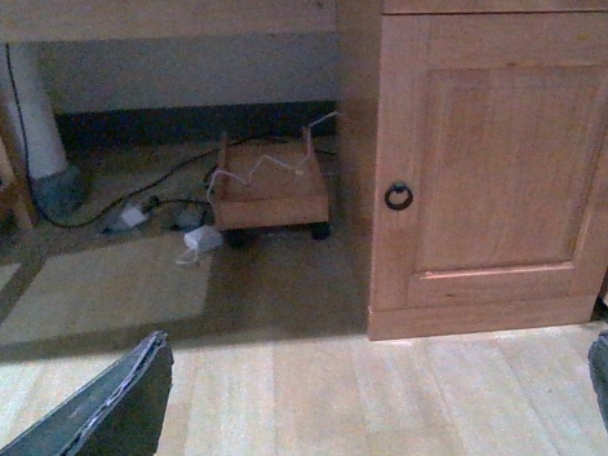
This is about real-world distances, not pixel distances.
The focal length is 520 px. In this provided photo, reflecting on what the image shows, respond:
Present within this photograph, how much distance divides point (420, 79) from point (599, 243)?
40.5cm

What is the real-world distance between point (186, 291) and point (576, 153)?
768mm

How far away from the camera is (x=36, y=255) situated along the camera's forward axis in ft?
4.091

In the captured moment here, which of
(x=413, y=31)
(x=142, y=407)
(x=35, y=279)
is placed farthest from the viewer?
(x=35, y=279)

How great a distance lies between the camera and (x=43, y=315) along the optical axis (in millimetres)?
1032

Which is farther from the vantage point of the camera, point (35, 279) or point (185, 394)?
point (35, 279)

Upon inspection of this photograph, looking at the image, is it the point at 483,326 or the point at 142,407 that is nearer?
the point at 142,407

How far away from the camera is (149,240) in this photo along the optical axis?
127.0cm

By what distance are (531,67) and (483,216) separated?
22.0cm

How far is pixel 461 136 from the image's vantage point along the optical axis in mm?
713

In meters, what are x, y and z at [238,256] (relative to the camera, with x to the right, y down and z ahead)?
(-0.149, 0.065, 1.185)

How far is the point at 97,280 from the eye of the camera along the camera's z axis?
1.134m

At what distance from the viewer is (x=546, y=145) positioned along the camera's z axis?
2.367 ft

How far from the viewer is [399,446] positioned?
0.707 metres

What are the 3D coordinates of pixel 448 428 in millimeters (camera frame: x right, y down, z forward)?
(211, 292, 730)

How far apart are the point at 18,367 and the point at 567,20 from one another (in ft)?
3.279

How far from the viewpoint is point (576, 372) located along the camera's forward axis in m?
0.820

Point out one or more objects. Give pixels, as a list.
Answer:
- black ring handle [399,196]
